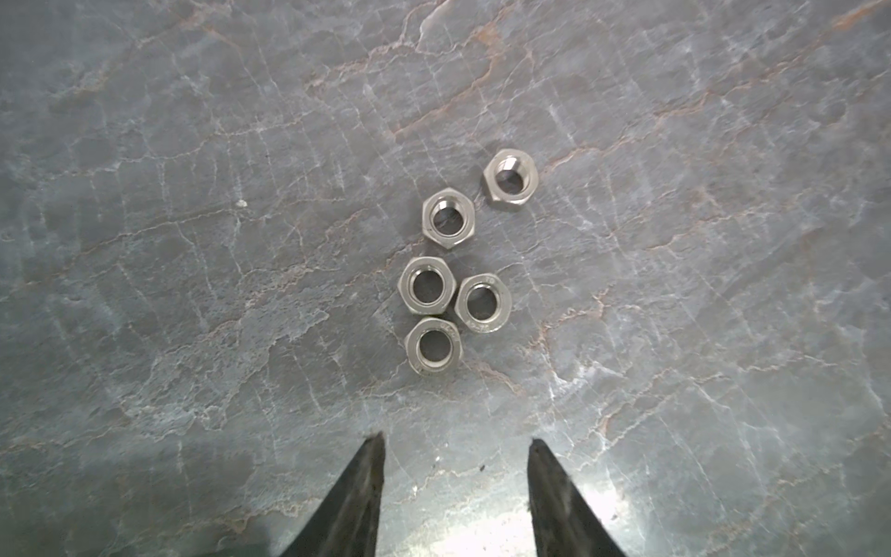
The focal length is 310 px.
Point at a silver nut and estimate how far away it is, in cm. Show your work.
Position in the image: (447, 217)
Endpoints: (423, 232), (472, 204)
Apparent size = √((472 − 423)² + (232 − 204)²) = 56 px
Physical size ≈ 2.5 cm
Depth = focal length × physical size / apparent size = 310 × 2.5 / 56 = 13.8 cm
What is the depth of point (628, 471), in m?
0.144
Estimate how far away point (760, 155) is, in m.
0.158
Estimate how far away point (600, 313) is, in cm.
14.9
